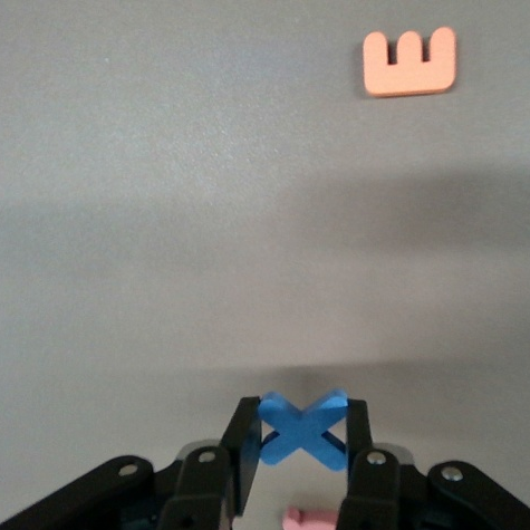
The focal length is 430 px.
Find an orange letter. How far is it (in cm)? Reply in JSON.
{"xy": [410, 64], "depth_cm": 15.2}
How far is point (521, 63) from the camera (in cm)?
15.5
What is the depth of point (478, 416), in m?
0.19
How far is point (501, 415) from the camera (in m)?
0.18
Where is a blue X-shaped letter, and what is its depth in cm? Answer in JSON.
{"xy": [302, 426], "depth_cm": 15.2}
